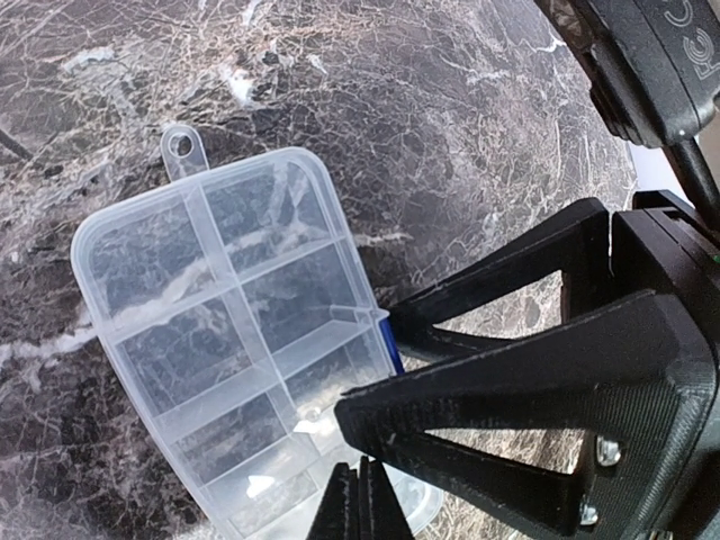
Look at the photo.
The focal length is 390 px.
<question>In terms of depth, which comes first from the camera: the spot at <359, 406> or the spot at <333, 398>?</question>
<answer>The spot at <359, 406></answer>
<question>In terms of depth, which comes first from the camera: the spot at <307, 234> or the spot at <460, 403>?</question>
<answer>The spot at <460, 403></answer>
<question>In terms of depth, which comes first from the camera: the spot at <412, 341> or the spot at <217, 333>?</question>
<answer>The spot at <217, 333></answer>
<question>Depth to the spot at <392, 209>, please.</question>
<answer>13 cm</answer>
